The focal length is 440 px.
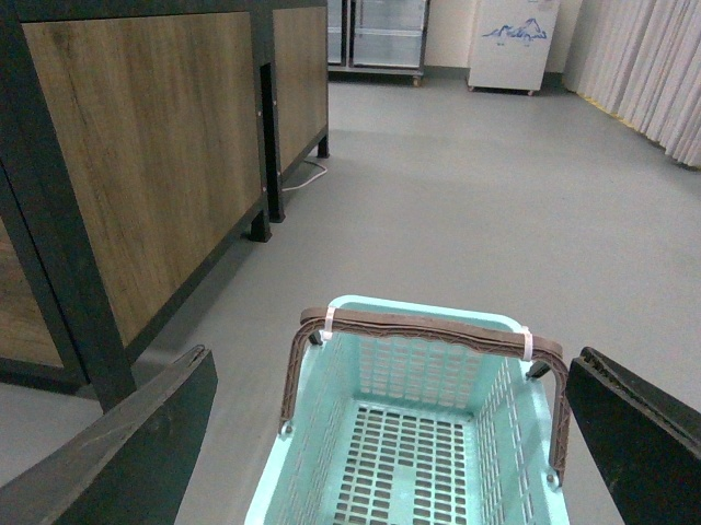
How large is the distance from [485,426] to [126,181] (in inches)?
24.61

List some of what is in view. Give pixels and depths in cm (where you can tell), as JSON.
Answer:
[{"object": "cabinet", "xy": [141, 165], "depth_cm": 63.9}, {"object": "cable", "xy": [312, 179]}]

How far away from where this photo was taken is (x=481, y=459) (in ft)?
2.05

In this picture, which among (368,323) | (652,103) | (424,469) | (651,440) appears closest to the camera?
(651,440)

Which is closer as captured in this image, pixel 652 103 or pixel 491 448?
pixel 491 448

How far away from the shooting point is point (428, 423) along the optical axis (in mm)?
700

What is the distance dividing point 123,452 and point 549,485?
0.46 meters

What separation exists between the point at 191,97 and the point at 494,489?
0.77 meters

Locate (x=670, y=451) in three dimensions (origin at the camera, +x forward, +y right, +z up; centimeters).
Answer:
(7.3, 5.4, -3.1)

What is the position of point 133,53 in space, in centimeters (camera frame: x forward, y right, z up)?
(59.3, -29.7, 29.5)

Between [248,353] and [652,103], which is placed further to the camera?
[652,103]

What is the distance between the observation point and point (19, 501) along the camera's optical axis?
0.05 m

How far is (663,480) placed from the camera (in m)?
0.07

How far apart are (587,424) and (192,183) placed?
2.618 feet

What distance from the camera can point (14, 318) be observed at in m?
0.60

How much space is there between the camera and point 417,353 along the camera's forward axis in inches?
26.50

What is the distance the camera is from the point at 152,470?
7.7 centimetres

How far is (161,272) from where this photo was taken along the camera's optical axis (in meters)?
0.72
